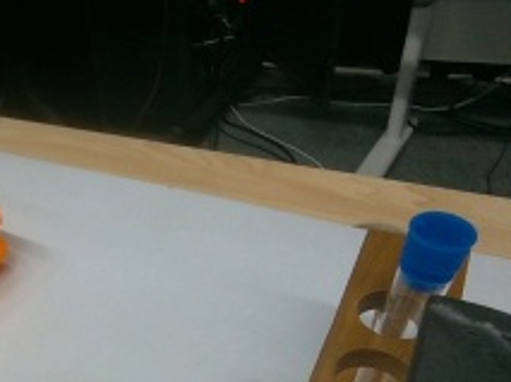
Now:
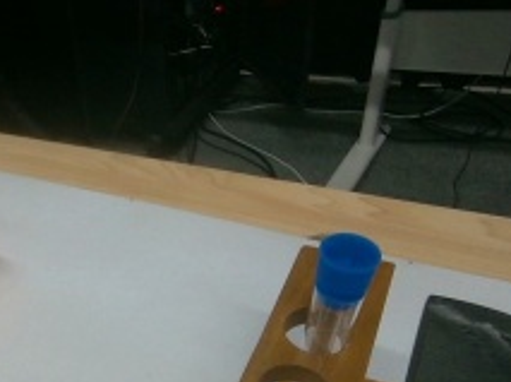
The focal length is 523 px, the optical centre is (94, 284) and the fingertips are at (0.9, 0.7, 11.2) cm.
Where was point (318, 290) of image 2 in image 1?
[402, 271]
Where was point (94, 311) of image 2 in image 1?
[138, 298]
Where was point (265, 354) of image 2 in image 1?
[340, 338]
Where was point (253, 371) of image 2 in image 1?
[329, 354]
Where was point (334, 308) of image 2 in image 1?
[419, 290]
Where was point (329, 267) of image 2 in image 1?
[422, 246]
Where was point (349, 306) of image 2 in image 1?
[436, 287]
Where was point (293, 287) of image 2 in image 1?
[364, 270]
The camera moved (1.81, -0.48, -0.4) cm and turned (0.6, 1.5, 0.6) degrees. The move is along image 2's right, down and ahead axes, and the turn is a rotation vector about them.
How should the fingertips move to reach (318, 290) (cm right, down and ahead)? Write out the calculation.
Same point in image 1: (402, 271)
Lens distortion: small
With the camera's turn undone = (402, 271) rotated by (-0.6, -1.5, -0.6) degrees = (384, 274)
Parallax in x = 384 - 318 = 66 px
Pixels from centre = 384 - 94 = 290 px
Depth = (focal length * move right - pixels from centre * move ahead) / parallax = (523 * 1.81 - 290 * (-0.4)) / 66 = (946.63 - (-116)) / 66 = 1062.63 / 66 = 16.1 cm
Right of the camera = (x - centre x) * depth / focal length = (318 - 94) * 16.1 / 523 = 6.9 cm
Down from the camera = (y - centre y) * depth / focal length = (290 - 284) * 16.1 / 523 = 0.2 cm
Offset = (right, down, depth) - fingertips = (6.9, 0.2, 16.1) - (0.9, 0.7, 11.2) = (6.0, -0.5, 4.9) cm
Would closing now pinch that exact spot? no
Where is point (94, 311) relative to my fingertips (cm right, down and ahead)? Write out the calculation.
Same point in image 1: (138, 298)
Lens distortion: small
With the camera's turn undone = (138, 298) rotated by (-0.6, -1.5, -0.6) degrees = (124, 303)
Parallax in x = 124 - 94 = 30 px
Pixels from centre = 124 - 94 = 30 px
Depth = (focal length * move right - pixels from centre * move ahead) / parallax = (523 * 1.81 - 30 * (-0.4)) / 30 = (946.63 - (-12)) / 30 = 958.63 / 30 = 32.0 cm
Right of the camera = (x - centre x) * depth / focal length = (94 - 94) * 32.0 / 523 = 0.0 cm
Down from the camera = (y - centre y) * depth / focal length = (311 - 284) * 32.0 / 523 = 1.7 cm
Offset = (right, down, depth) - fingertips = (0.0, 1.7, 32.0) - (0.9, 0.7, 11.2) = (-0.9, 1.0, 20.8) cm
Would closing now pinch that exact spot? no
